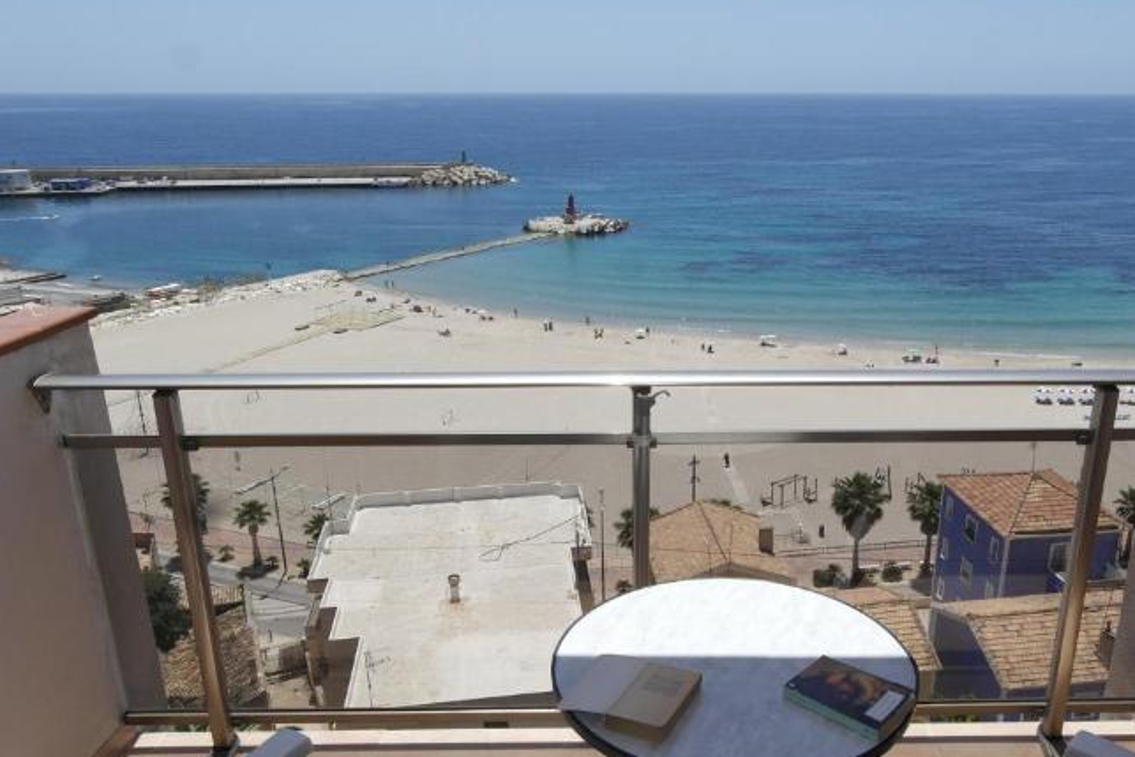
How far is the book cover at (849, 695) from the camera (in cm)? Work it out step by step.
Edges: (795, 674), (906, 719)
Actual size: about 21.8 cm
Size in the image = sqrt((906 - 795)^2 + (719 - 674)^2) = 120 px
Focal length: about 880 px
Depth = focal length * actual size / size in the image = 880 * 21.8 / 120 = 159.9 cm
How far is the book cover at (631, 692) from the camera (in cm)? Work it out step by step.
Edges: (578, 673), (687, 710)
Actual size: about 20.7 cm
Size in the image = sqrt((687 - 578)^2 + (710 - 673)^2) = 115 px
Depth = focal length * actual size / size in the image = 880 * 20.7 / 115 = 158.4 cm
